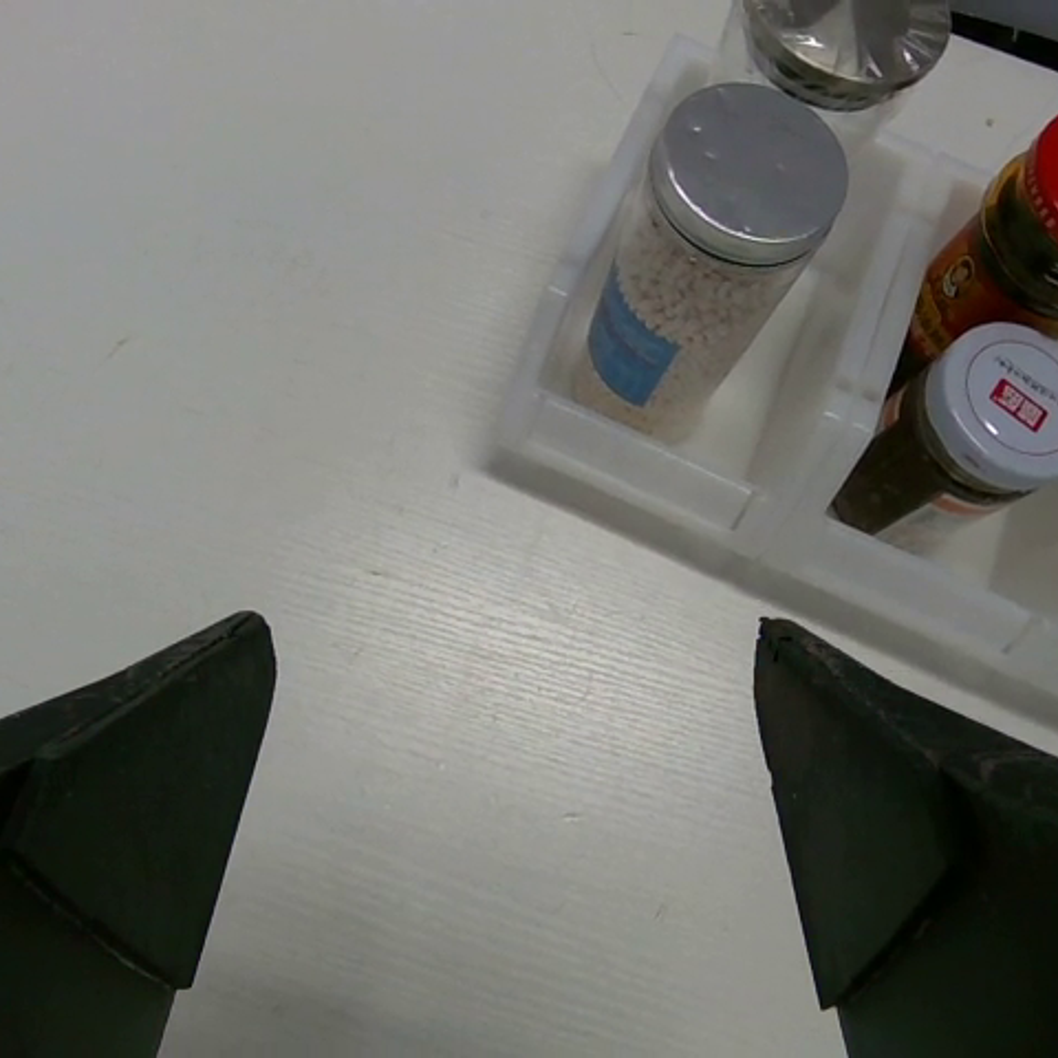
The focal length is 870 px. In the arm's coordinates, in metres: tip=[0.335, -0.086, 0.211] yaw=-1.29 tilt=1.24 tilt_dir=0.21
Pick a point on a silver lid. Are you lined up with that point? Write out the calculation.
Silver lid: pixel (746, 164)
Going straight down, the gripper lands at: (438, 752)
Offset right in the image ≈ 0.072 m
Offset up in the image ≈ 0.150 m
Image right, in the arm's axes = (cos(yaw), sin(yaw)) = (cos(-1.29), sin(-1.29)) = (0.277, -0.961)
Image up, in the arm's axes = (-sin(yaw), cos(yaw)) = (0.961, 0.277)
Move = offset right × image right + offset up × image up = 0.072 × (0.277, -0.961) + 0.150 × (0.961, 0.277) = (0.164, -0.028) m
Goal = tip + move = (0.335, -0.086) + (0.164, -0.028) = (0.499, -0.114) m
Distance to move = √(0.164² + (-0.028)²) = 0.166 m
Lined up (within 0.02 m)? 0.166 ≥ 0.02, so no
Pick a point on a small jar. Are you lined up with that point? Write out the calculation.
Small jar: pixel (995, 424)
Going straight down, the gripper lands at: (438, 752)
Offset right in the image ≈ 0.179 m
Offset up in the image ≈ 0.101 m
Image right, in the arm's axes = (cos(yaw), sin(yaw)) = (cos(-1.29), sin(-1.29)) = (0.277, -0.961)
Image up, in the arm's axes = (-sin(yaw), cos(yaw)) = (0.961, 0.277)
Move = offset right × image right + offset up × image up = 0.179 × (0.277, -0.961) + 0.101 × (0.961, 0.277) = (0.147, -0.144) m
Goal = tip + move = (0.335, -0.086) + (0.147, -0.144) = (0.482, -0.230) m
Distance to move = √(0.147² + (-0.144)²) = 0.206 m
Lined up (within 0.02 m)? 0.206 ≥ 0.02, so no
